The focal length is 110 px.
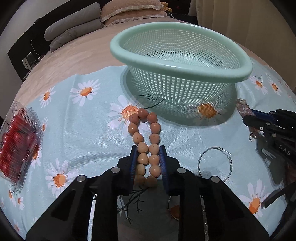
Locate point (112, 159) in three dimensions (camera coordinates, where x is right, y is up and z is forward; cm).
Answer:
(-3.8, -4.1, 11.3)

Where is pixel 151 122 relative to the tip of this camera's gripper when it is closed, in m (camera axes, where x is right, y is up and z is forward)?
(0.004, 0.033, 0.002)

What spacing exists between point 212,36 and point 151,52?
136 mm

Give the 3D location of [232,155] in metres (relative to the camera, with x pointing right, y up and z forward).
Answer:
(0.103, -0.043, 0.105)

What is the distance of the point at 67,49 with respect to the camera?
0.464 metres

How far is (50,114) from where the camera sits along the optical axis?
154mm

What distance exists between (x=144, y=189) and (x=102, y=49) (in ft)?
1.230

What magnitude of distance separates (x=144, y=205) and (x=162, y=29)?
0.291 m

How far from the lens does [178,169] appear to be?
79 millimetres

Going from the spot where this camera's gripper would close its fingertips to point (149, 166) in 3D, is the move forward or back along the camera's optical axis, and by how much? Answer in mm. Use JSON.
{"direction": "back", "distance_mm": 21}

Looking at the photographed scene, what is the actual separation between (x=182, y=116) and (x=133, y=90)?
8.1 cm

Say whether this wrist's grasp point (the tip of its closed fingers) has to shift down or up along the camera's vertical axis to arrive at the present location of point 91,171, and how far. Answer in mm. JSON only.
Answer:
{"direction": "down", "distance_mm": 20}

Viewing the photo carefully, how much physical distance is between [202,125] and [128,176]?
0.104m

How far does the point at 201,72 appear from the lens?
2.95 inches

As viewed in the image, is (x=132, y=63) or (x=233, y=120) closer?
(x=132, y=63)

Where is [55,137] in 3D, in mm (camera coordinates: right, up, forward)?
(-138, -25, 127)

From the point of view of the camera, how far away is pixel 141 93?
16.1cm

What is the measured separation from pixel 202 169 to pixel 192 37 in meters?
0.249

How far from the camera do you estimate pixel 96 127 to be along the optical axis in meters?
0.134

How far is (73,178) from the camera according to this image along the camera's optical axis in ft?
0.318

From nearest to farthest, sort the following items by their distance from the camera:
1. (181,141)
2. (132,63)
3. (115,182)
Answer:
(115,182), (132,63), (181,141)

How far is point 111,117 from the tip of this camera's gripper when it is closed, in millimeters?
61

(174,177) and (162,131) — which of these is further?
(162,131)

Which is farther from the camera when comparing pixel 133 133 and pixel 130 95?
pixel 130 95

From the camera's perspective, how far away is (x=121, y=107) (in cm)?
15.0

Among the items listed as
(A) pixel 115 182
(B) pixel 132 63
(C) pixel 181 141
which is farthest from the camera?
(C) pixel 181 141

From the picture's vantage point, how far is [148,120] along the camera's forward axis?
134 mm
